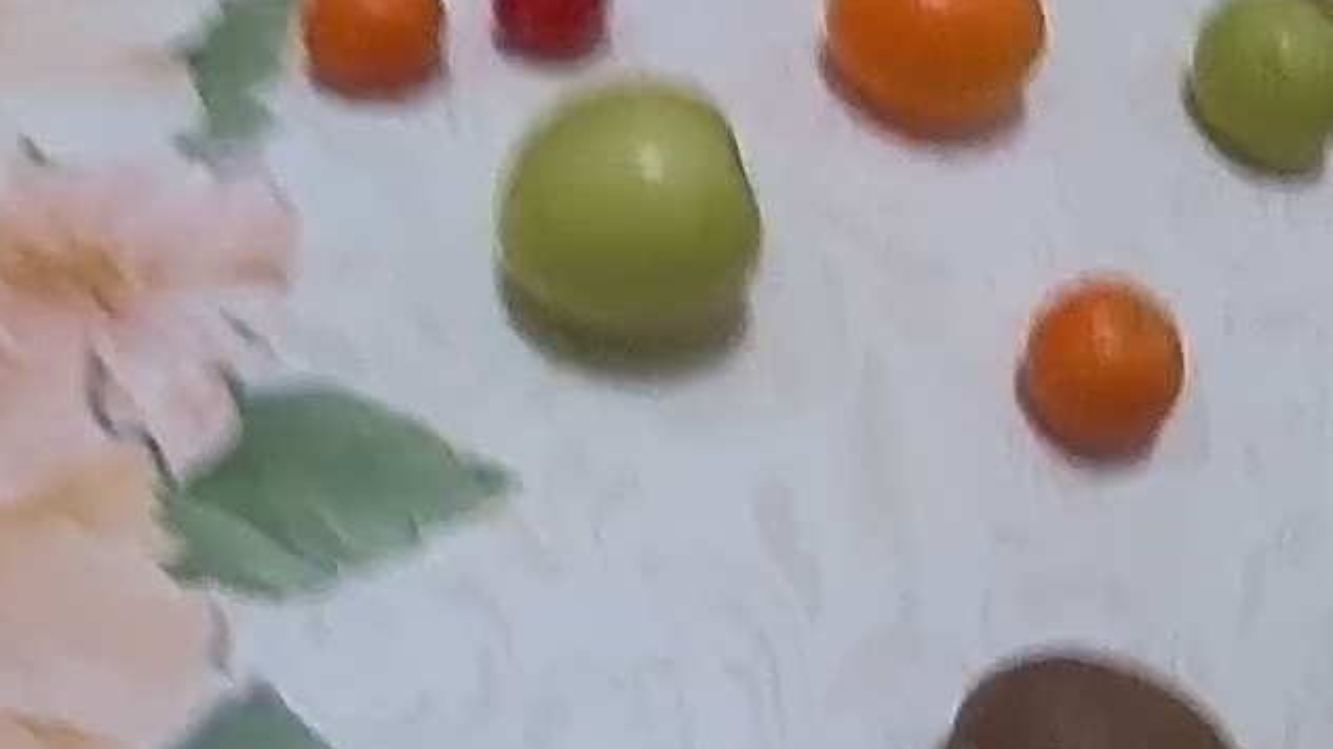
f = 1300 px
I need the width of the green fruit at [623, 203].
52 mm.
